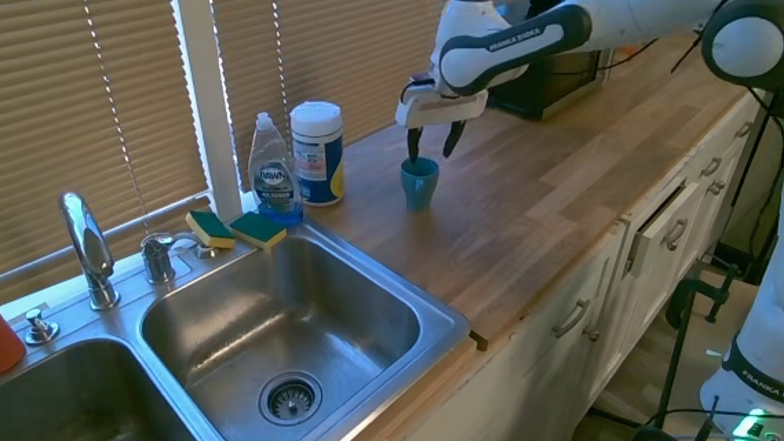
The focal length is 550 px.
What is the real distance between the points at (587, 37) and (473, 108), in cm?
36.7
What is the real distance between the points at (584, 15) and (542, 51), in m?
0.073
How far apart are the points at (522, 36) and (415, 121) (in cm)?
30.5
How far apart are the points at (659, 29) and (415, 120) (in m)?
0.448
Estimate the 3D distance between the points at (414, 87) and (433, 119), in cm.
8.5
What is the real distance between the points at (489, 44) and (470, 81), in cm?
6.7
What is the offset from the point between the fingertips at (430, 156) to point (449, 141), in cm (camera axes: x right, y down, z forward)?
4.0, -3.2, -0.4
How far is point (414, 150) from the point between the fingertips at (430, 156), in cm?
6.2
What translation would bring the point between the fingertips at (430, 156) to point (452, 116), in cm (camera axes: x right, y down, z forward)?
3.6, -7.8, -6.6
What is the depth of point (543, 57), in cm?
80.7
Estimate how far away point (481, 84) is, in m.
0.883
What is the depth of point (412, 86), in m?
1.029
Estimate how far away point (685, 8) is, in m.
0.700
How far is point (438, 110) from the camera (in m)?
1.080
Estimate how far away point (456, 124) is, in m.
1.139
